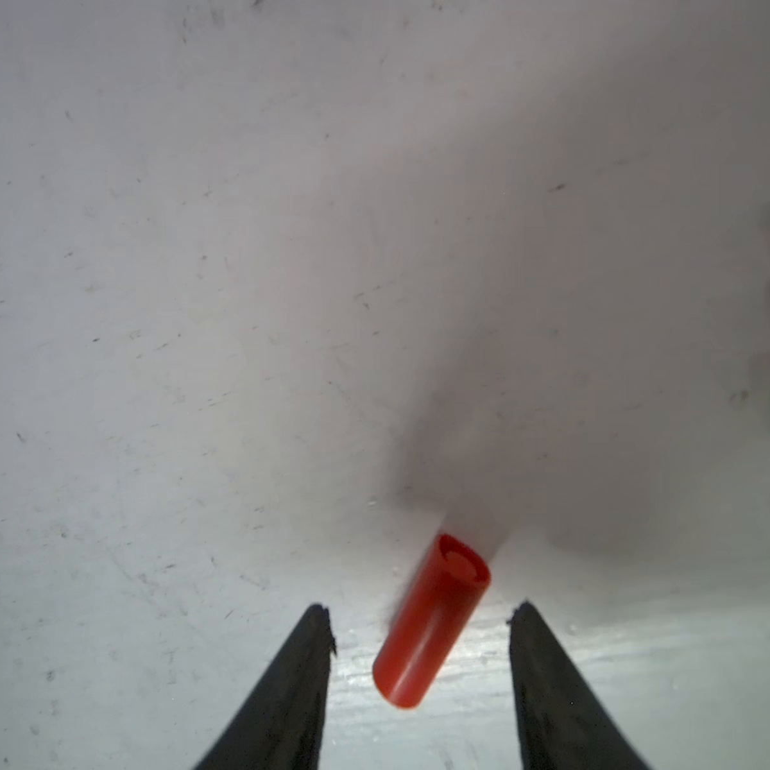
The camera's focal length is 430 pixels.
Guess how far the solid red pen cap at (451, 581) is from the lens.
around 10.9 centimeters
Estimate the solid red pen cap at (451, 581)'s real width, not how big it looks in the image.
around 1.6 centimeters
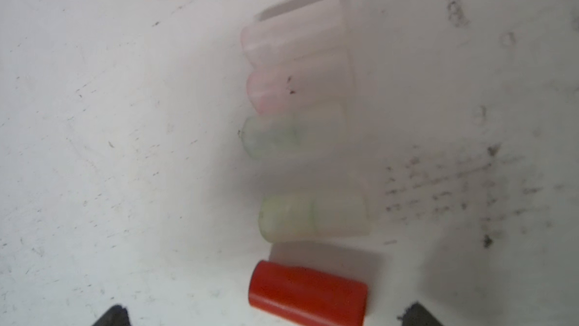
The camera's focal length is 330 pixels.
Guess how far the solid red pen cap at (319, 299) is from the lens.
around 10.8 centimeters
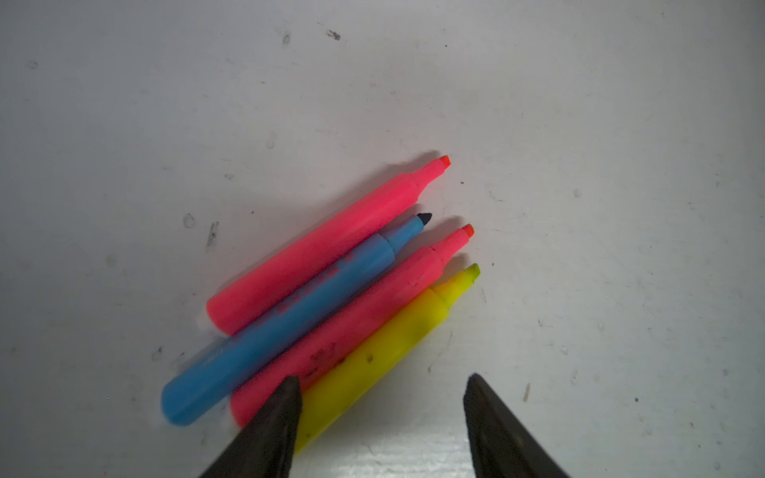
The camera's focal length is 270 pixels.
Guess how far the marker at (213, 377) is from the lens.
around 9.2 centimeters
